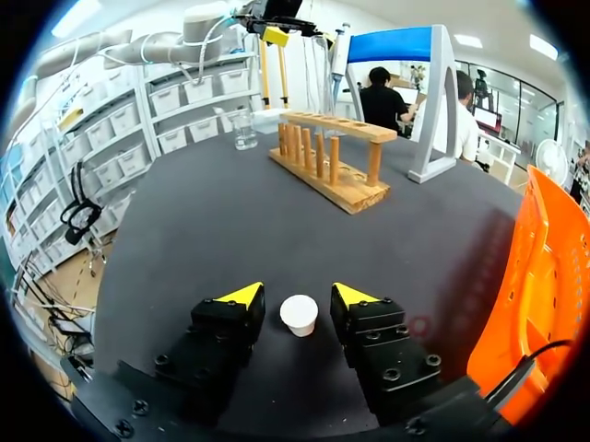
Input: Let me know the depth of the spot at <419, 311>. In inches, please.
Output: 4.2 in
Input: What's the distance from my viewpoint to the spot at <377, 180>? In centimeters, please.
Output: 22.0 cm
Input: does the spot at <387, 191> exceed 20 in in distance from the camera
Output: No
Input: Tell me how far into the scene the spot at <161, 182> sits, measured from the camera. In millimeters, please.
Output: 358 mm
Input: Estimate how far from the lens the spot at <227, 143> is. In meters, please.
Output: 0.540 m
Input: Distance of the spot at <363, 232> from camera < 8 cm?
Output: No
